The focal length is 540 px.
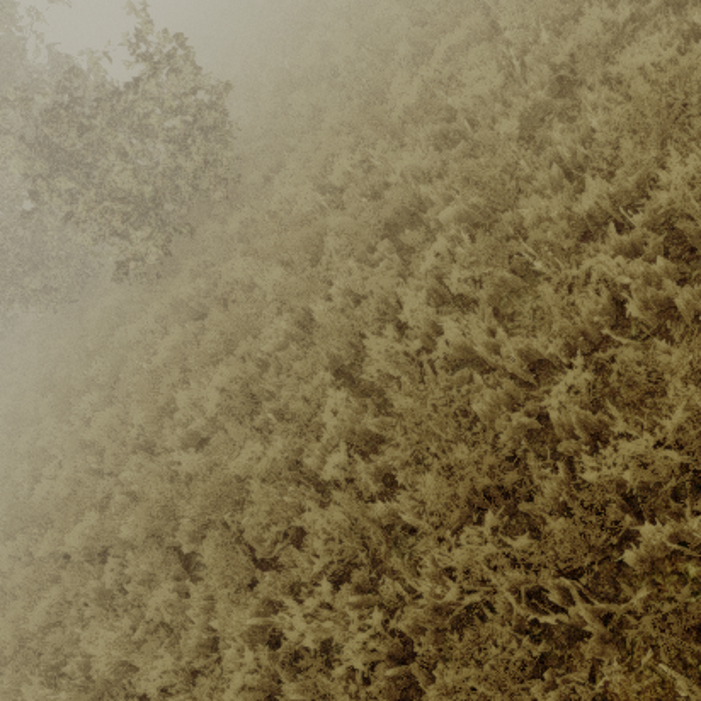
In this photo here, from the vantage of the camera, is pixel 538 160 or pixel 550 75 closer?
pixel 538 160

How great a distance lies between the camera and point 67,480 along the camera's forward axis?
29.3ft

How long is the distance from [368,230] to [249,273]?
221 cm

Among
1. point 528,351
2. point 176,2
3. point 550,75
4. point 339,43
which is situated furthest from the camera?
point 176,2

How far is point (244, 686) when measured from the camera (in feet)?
15.2

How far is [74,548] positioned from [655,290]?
275 inches

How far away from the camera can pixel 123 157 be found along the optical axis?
9.18 m

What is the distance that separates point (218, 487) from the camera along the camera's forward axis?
5.61m

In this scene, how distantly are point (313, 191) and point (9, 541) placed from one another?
24.0 feet

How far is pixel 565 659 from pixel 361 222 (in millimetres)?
4891

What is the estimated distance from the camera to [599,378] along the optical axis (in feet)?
12.5

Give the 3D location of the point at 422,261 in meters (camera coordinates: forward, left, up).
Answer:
(5.75, -0.74, 0.95)

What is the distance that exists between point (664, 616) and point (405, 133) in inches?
245

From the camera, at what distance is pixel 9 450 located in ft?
38.6

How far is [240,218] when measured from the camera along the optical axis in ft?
29.4

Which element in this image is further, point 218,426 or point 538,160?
point 218,426

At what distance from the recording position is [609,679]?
10.3 ft

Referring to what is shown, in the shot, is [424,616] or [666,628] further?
[424,616]

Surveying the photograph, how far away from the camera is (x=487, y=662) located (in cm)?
335

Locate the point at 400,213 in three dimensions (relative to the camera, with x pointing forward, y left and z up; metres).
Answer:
(6.57, -0.58, 1.67)

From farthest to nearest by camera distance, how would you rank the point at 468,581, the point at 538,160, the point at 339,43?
the point at 339,43, the point at 538,160, the point at 468,581

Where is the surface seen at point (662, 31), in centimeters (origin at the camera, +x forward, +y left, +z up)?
(531, -299, 309)

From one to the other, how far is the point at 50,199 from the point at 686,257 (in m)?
9.39
